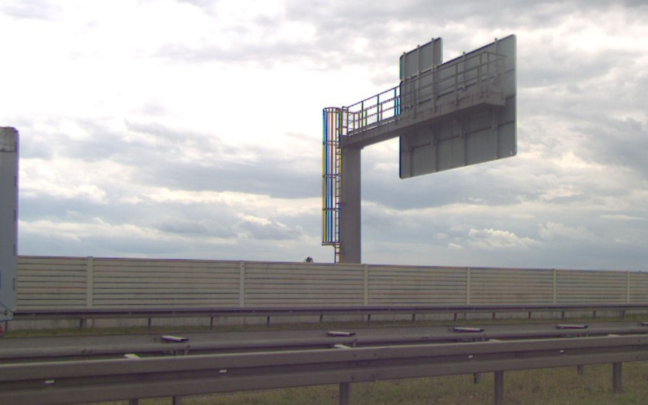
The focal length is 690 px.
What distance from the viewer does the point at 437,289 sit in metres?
27.5

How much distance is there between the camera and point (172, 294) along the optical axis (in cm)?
2228

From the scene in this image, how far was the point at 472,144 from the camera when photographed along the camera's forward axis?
2249cm

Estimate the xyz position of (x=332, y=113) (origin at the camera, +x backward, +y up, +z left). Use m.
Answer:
(-27.65, 3.36, -0.32)

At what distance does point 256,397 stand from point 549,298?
24.0m

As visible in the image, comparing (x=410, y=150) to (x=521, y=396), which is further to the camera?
(x=410, y=150)

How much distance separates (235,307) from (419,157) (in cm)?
835

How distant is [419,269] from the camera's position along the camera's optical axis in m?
27.2

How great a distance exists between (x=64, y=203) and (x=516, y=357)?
8.79m

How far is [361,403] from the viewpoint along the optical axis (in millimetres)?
6925

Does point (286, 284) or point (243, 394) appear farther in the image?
point (286, 284)

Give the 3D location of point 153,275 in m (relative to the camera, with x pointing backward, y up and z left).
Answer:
(-22.02, -2.24, 5.46)

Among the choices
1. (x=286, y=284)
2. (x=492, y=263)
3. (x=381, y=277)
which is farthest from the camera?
(x=492, y=263)

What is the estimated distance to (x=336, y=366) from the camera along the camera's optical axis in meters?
6.01

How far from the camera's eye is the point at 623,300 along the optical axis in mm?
31252

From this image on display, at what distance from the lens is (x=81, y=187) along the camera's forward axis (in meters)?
12.7

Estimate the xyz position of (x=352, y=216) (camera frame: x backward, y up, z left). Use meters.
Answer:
(-27.69, -0.56, -1.14)

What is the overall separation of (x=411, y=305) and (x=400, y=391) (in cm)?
1779

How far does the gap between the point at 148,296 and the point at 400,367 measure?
55.6 ft

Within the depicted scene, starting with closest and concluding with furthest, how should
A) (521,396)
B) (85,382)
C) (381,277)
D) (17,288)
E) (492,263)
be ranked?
(85,382) → (521,396) → (17,288) → (381,277) → (492,263)

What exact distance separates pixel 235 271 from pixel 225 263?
17.2 inches

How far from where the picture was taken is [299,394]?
7.39 meters
